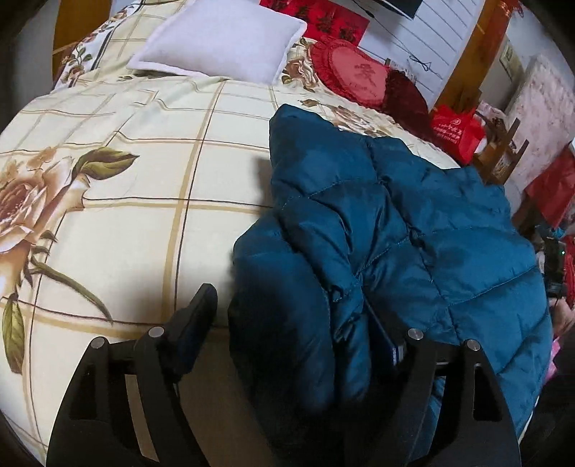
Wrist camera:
- Need the farther of the point at column 232, row 346 and the point at column 422, row 243 from the camera. Use a full sentence.
- From the camera's viewpoint, the farther of the point at column 232, row 346 and the point at column 422, row 243 is the point at column 422, row 243.
- Need the farther of the point at column 266, row 169 and the point at column 114, row 261 from the camera. Use a full sentence.
- From the camera's viewpoint, the farther of the point at column 266, row 169 and the point at column 114, row 261 is the point at column 266, row 169.
- Need the farther of the point at column 200, row 379 and the point at column 335, row 184 from the camera. Use a full sentence.
- From the camera's viewpoint, the farther of the point at column 200, row 379 and the point at column 335, row 184 is the point at column 335, row 184.
- Compute the norm of the vector from the point at column 360, row 293 to the point at column 114, row 261. I need it in centimetres. Use a full sentence.
- In the real scene, the point at column 360, row 293 and the point at column 114, row 261 are separated by 14.6 centimetres, point to point.
- How far into the scene is the point at column 360, row 293, counting from the camera? I need it in centimetres. Use a full sentence.
- The depth of the point at column 360, row 293 is 9.5 centimetres.
